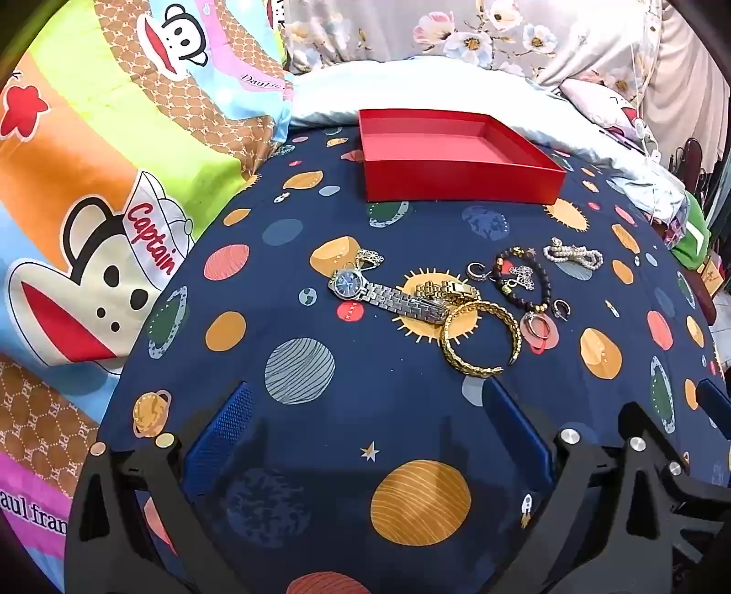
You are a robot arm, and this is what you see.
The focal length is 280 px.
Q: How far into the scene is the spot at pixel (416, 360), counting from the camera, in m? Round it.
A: Roughly 0.17 meters.
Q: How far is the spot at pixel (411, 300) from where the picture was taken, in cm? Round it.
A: 20 centimeters.
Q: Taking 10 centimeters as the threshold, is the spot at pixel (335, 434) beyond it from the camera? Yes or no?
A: Yes.
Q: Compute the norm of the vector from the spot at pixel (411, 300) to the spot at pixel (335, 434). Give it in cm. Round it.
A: My estimate is 10 centimeters.
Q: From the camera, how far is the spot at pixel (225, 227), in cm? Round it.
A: 28 centimeters from the camera.
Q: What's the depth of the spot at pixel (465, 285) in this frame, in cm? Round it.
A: The spot at pixel (465, 285) sits about 20 centimeters away.
